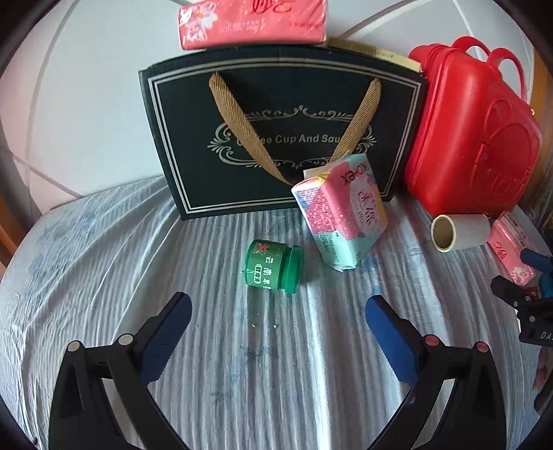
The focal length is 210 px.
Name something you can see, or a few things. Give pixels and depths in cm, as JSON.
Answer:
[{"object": "black gift box", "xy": [276, 103], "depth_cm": 15.7}]

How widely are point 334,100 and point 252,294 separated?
189 millimetres

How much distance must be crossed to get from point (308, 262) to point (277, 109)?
0.474 ft

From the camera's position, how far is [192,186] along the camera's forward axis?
21.1 centimetres

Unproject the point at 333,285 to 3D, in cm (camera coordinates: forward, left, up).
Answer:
(18.7, -5.3, -4.7)

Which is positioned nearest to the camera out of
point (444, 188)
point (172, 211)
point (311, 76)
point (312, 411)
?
point (312, 411)

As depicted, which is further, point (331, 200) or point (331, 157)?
point (331, 157)

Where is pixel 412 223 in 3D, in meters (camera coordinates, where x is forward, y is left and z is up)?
(0.238, -0.180, 0.014)

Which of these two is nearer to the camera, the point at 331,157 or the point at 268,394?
the point at 268,394

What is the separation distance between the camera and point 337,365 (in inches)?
5.44

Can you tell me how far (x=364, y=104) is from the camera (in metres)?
0.158

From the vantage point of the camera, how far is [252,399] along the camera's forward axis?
12.2 cm

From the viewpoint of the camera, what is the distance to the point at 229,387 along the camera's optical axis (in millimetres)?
127

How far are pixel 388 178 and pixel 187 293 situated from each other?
26.4 cm

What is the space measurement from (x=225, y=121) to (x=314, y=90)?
80mm

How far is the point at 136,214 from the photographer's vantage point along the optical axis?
249 millimetres

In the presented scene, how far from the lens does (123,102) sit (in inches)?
8.45

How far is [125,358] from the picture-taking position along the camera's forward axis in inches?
2.04
